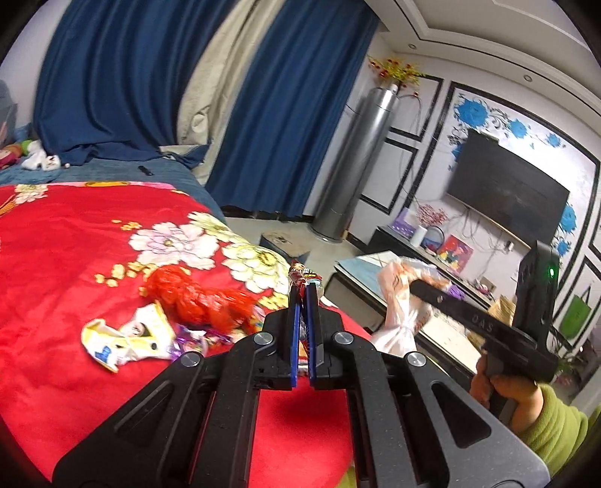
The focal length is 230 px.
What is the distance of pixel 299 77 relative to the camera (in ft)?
5.433

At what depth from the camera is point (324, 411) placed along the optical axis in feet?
0.673

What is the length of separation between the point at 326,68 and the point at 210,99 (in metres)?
1.165

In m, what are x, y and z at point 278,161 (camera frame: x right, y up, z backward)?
(-0.205, 0.714, -2.046)

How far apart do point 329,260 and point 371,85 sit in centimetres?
209.6

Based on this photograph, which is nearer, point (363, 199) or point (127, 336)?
point (127, 336)

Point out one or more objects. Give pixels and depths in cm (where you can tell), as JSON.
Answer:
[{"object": "crumpled red plastic bag", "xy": [199, 297], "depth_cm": 23.4}, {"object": "red snack wrapper", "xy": [302, 275]}, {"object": "purple wrapper", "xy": [192, 339], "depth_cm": 20.8}, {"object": "red floral blanket", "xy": [75, 243]}]

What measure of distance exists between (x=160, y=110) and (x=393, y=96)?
2213 millimetres

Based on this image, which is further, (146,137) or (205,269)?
(146,137)

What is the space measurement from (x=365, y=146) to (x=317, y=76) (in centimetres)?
87.7

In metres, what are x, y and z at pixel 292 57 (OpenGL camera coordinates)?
(-0.064, 1.527, -1.502)

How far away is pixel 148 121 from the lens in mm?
1159

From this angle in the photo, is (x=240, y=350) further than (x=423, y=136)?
No

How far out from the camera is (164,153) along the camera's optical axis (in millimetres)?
1255

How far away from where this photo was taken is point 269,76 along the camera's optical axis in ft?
4.920

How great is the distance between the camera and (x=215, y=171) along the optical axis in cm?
174.4

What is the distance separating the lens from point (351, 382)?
0.206 feet

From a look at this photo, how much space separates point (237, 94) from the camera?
146.4 centimetres
